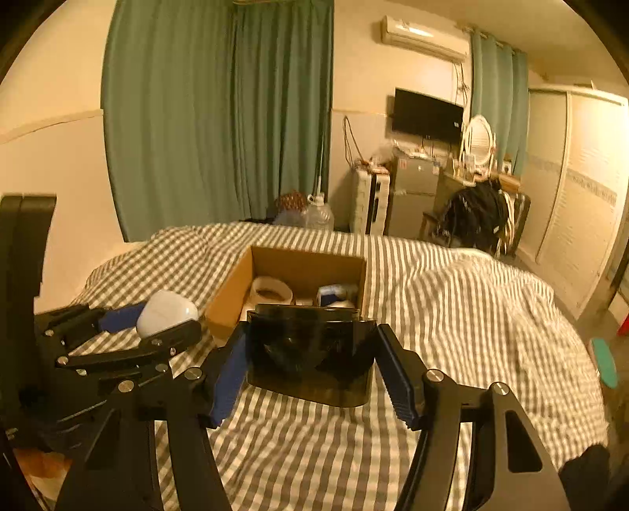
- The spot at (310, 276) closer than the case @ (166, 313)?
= No
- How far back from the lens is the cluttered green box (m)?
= Cluttered green box not found
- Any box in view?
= Yes
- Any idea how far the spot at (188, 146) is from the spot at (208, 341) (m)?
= 1.412
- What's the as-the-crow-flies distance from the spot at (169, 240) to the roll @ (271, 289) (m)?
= 0.266
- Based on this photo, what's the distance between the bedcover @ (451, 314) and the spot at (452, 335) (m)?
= 0.047
